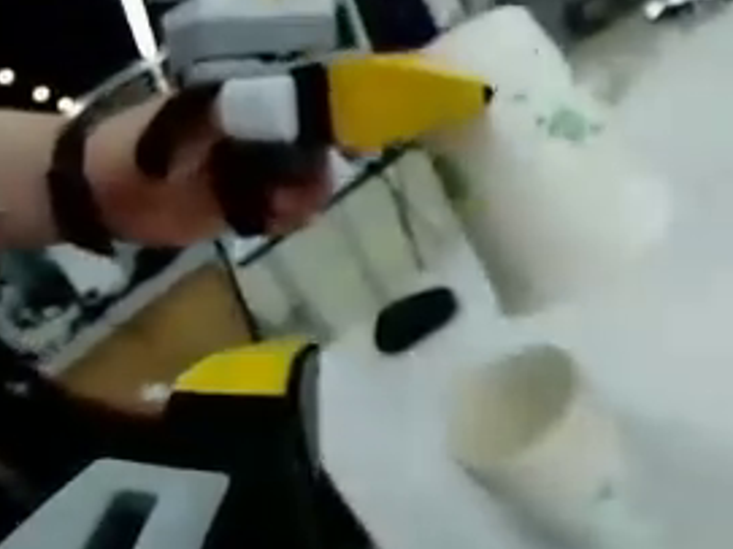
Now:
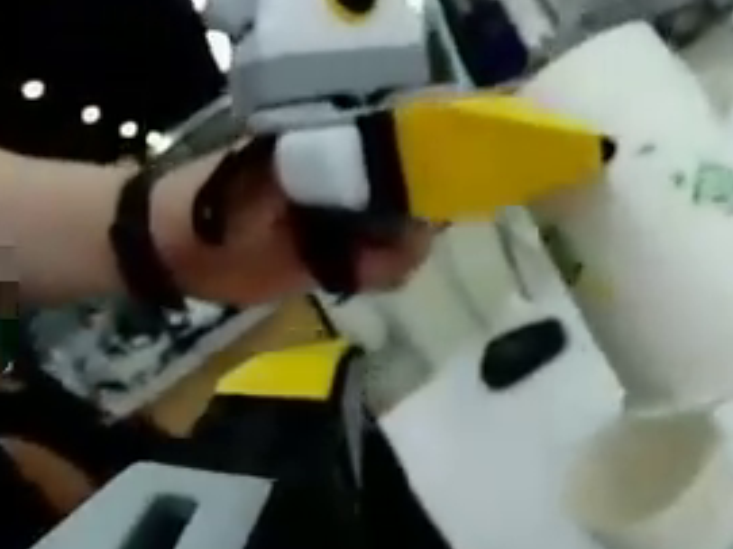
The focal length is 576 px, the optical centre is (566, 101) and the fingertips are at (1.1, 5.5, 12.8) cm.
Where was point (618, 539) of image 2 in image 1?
[494, 477]
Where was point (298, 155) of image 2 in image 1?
[240, 97]
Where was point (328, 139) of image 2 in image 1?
[266, 85]
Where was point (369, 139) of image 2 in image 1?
[301, 85]
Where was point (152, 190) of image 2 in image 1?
[88, 135]
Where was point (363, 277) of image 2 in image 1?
[275, 212]
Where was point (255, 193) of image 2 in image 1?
[191, 134]
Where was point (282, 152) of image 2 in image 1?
[225, 96]
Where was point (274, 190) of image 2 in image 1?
[209, 132]
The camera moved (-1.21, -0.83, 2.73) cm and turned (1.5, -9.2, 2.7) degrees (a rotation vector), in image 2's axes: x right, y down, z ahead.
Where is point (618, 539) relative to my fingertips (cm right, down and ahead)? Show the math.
Match in image 1: (494, 477)
Lens distortion: too large to triangulate
Depth by eye ≈ 16.9 cm
Right of the camera ≈ 1.9 cm
Down from the camera ≈ 16.4 cm
Offset = (right, down, depth) - fingertips = (1.9, 16.4, 16.9) - (1.1, 5.5, 12.8) = (0.8, 10.9, 4.1) cm
If I closed now, would that point be between the fingertips? no
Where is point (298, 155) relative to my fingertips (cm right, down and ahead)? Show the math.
Match in image 1: (240, 97)
Lens distortion: too large to triangulate
Depth by eye ≈ 14.3 cm
Right of the camera ≈ -7.2 cm
Down from the camera ≈ 1.5 cm
Offset = (right, down, depth) - fingertips = (-7.2, 1.5, 14.3) - (1.1, 5.5, 12.8) = (-8.3, -4.0, 1.5) cm
If I closed now, would that point be between the fingertips? no
